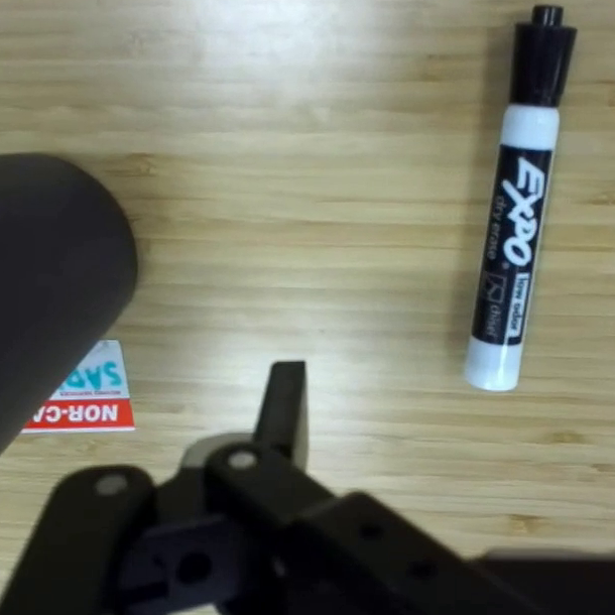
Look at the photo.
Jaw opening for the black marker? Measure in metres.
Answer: 0.017 metres
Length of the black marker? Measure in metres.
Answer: 0.124 metres
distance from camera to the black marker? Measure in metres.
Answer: 0.234 metres
